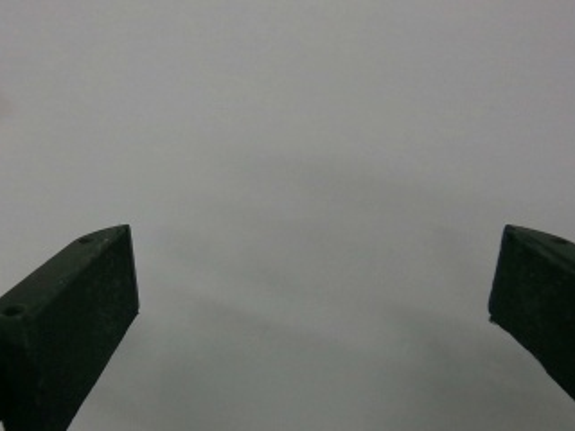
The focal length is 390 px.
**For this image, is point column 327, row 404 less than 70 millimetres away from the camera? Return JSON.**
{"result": false}

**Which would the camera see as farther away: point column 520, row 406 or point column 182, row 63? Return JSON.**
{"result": "point column 182, row 63"}

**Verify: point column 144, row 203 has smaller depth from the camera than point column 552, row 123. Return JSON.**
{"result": true}

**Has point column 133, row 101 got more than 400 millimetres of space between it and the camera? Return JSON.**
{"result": false}

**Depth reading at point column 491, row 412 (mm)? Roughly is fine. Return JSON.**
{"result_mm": 98}

